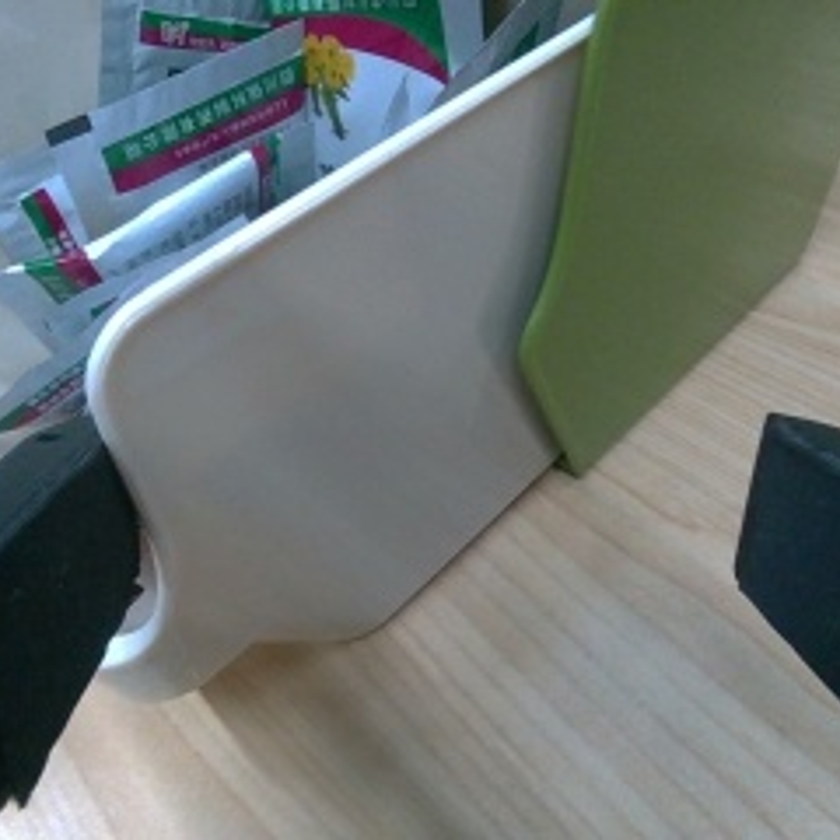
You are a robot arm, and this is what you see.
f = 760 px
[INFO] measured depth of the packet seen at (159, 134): 0.18 m
